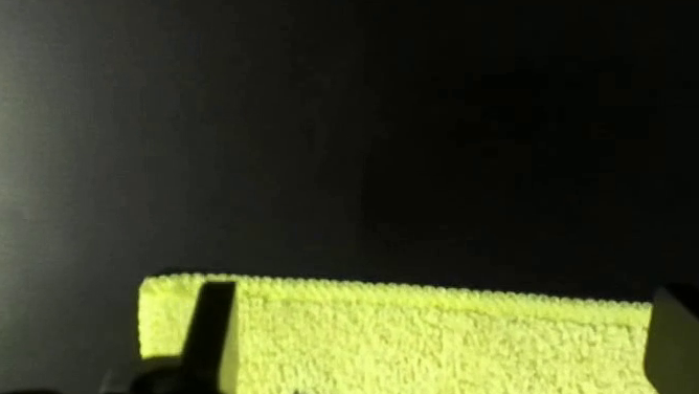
The spot at pixel column 419, row 156 is at a depth of 0.19 m.
The spot at pixel column 694, row 196 lies at roughly 0.20 m from the camera.
The distance between the camera and the spot at pixel column 403, row 145 comes out to 0.19 m.
The spot at pixel column 224, row 237 is at a depth of 0.20 m.
From the lens, the spot at pixel column 443, row 113 is about 0.19 m away.
